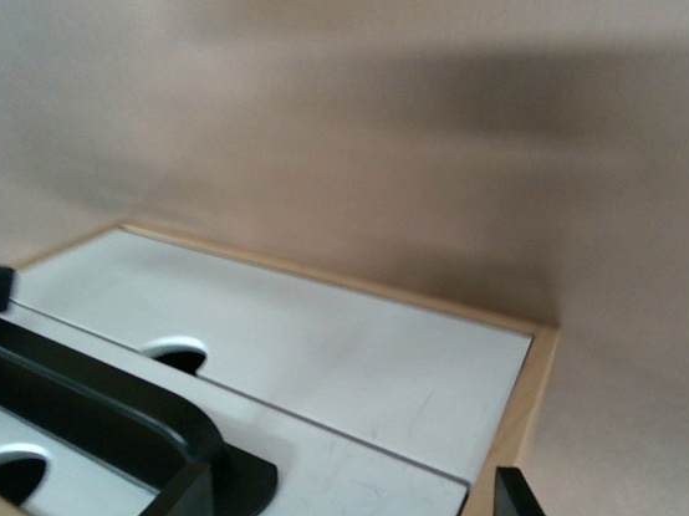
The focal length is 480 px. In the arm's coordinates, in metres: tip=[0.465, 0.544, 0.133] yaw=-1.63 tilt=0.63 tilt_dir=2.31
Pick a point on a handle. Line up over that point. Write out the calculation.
Handle: pixel (106, 404)
Where the gripper would land: (478, 290)
Offset right in the image ≈ -0.105 m
Offset up in the image ≈ 0.003 m
Image right, in the arm's axes = (cos(yaw), sin(yaw)) = (cos(-1.63), sin(-1.63)) = (-0.059, -0.998)
Image up, in the arm's axes = (-sin(yaw), cos(yaw)) = (0.998, -0.059)
Move = offset right × image right + offset up × image up = -0.105 × (-0.059, -0.998) + 0.003 × (0.998, -0.059) = (0.009, 0.105) m
New position = tip + move = (0.465, 0.544) + (0.009, 0.105) = (0.474, 0.649) m
Distance to move = √(0.009² + 0.105²) = 0.105 m
Lined up before the move (within 0.02 m)? 0.105 ≥ 0.02, so no
